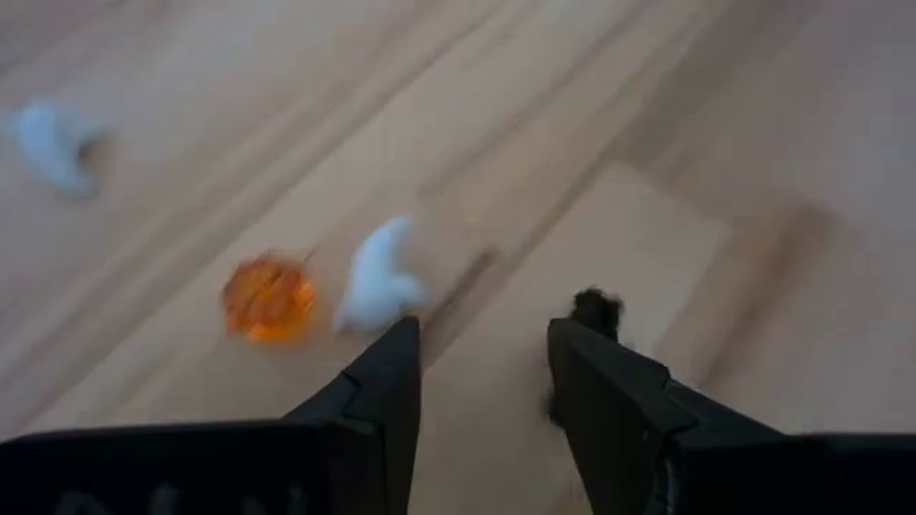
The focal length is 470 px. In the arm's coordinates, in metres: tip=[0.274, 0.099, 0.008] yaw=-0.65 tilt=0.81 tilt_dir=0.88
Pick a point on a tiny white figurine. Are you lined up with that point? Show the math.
Tiny white figurine: pixel (52, 135)
Spot straight below the gripper: (497, 358)
Gap right in the picture ≈ -0.135 m
Gap up in the picture ≈ 0.067 m
Picture right, in the arm's axes = (cos(yaw), sin(yaw)) = (cos(-0.65), sin(-0.65)) = (0.796, -0.605)
Picture up, in the arm's axes = (-sin(yaw), cos(yaw)) = (0.605, 0.796)
Move = gap right × picture right + gap up × picture up = -0.135 × (0.796, -0.605) + 0.067 × (0.605, 0.796) = (-0.067, 0.135) m
New position = tip + move = (0.274, 0.099) + (-0.067, 0.135) = (0.207, 0.234) m
Distance to move = √((-0.067)² + 0.135²) = 0.151 m
Lined up (within 0.02 m)? 0.151 ≥ 0.02, so no
